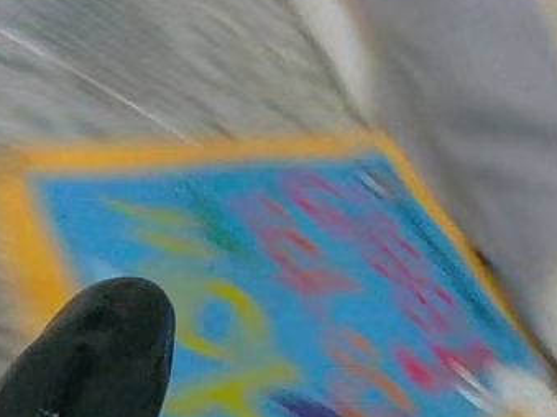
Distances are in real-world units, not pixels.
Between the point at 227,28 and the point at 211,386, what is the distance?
19.7 centimetres

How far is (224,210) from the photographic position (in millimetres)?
254

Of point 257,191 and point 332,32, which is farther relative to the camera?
point 332,32

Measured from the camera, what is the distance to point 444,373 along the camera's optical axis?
240mm

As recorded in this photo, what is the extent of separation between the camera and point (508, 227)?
0.855ft

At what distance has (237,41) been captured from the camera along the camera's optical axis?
0.337 m

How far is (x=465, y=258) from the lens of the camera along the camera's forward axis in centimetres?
28.6

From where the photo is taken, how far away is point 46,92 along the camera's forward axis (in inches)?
10.31

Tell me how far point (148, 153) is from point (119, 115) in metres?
0.021

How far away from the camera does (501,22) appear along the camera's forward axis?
0.263m

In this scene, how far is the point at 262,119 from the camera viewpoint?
0.304 meters

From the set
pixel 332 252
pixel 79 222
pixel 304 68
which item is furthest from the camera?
pixel 304 68

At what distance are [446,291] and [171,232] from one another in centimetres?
11.3

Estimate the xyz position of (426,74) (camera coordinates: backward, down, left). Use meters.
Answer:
(-0.296, -0.058, -0.065)

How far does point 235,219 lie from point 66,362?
0.181 metres

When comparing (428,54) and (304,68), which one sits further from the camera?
(304,68)

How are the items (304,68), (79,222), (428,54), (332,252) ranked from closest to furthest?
1. (79,222)
2. (332,252)
3. (428,54)
4. (304,68)

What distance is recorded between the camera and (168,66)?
30.2cm

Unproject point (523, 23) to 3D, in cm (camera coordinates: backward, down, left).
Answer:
(-25.7, -7.1, -9.4)

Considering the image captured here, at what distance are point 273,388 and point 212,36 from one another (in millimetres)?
185

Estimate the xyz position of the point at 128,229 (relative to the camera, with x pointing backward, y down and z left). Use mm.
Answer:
(-232, 7, 50)

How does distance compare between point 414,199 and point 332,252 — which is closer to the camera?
point 332,252

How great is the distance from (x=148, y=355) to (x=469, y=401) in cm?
17.6
